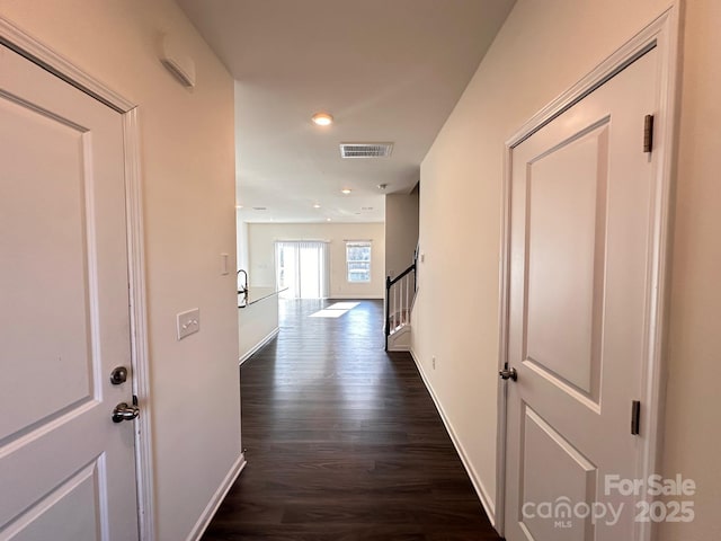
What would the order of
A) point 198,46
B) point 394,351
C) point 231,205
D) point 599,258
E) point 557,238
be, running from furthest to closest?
point 394,351 → point 231,205 → point 198,46 → point 557,238 → point 599,258

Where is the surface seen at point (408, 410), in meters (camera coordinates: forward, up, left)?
(2.96, -1.33, -0.45)

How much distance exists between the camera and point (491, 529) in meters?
1.68

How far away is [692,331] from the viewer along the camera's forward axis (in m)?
0.70

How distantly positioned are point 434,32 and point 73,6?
57.7 inches

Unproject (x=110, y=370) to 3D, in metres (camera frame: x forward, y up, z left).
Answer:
(1.09, -0.35, 0.87)

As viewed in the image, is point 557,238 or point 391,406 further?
point 391,406

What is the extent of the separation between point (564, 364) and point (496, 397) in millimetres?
653

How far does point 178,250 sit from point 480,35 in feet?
6.10

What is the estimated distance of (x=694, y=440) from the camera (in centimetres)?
70

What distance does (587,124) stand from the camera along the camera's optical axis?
994mm

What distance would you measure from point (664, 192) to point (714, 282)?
8.9 inches

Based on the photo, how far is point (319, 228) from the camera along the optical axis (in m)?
10.7

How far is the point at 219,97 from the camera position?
1.81 metres

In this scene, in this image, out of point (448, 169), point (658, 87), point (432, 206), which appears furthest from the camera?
point (432, 206)

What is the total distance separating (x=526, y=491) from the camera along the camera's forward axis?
140 cm

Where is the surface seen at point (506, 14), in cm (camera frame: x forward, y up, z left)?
(149, 122, -69)

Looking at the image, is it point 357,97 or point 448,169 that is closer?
point 357,97

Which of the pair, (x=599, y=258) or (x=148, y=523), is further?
(x=148, y=523)

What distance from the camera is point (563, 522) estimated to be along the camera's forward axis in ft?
3.79

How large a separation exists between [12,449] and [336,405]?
2.51 m

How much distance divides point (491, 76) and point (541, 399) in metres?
1.67

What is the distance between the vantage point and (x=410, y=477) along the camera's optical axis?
6.80ft
